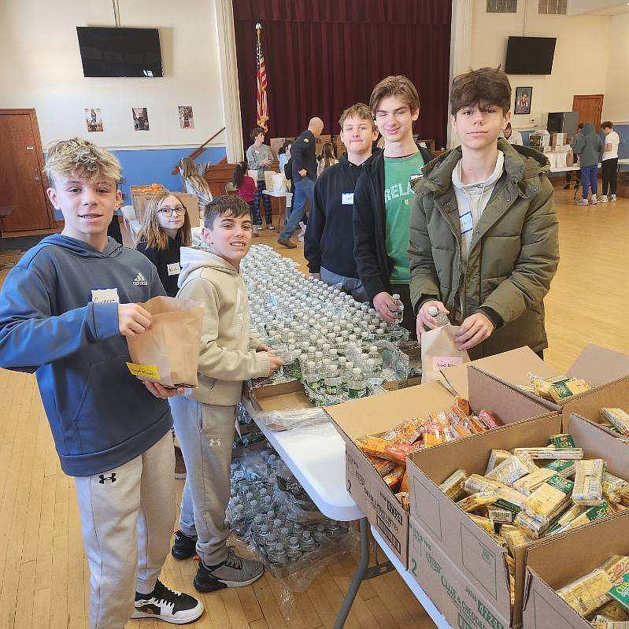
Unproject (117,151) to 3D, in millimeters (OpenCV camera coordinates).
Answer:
(-3938, -3261, 10758)

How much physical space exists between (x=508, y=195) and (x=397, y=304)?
0.71 metres

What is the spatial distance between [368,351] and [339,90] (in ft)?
39.2

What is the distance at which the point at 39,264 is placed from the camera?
136 cm

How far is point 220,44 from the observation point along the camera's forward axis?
1088 cm

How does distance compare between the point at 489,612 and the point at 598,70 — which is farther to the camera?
the point at 598,70

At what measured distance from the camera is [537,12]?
13.2m

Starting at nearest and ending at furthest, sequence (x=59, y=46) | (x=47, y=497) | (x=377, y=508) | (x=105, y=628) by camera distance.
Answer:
(x=377, y=508) < (x=105, y=628) < (x=47, y=497) < (x=59, y=46)

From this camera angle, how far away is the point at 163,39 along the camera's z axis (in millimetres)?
10570

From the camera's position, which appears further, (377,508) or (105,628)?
(105,628)

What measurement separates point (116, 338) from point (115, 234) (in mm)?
3164

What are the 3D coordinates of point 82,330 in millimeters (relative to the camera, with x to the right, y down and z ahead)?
(-537, 36, 1242)

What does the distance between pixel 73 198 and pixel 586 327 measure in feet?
14.4

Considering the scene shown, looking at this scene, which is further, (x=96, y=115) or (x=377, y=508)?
(x=96, y=115)

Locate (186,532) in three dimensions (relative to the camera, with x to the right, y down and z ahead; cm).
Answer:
(-54, 92, 227)

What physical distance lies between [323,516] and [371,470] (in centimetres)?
136

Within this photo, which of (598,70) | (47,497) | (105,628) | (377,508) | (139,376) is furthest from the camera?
(598,70)

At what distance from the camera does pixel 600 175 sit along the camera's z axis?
14711mm

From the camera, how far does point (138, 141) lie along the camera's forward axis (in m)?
10.8

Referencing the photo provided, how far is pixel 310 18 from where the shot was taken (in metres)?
11.9

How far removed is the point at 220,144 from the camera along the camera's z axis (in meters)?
11.4

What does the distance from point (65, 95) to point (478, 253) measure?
10774mm

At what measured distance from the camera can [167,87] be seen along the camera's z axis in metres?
10.8
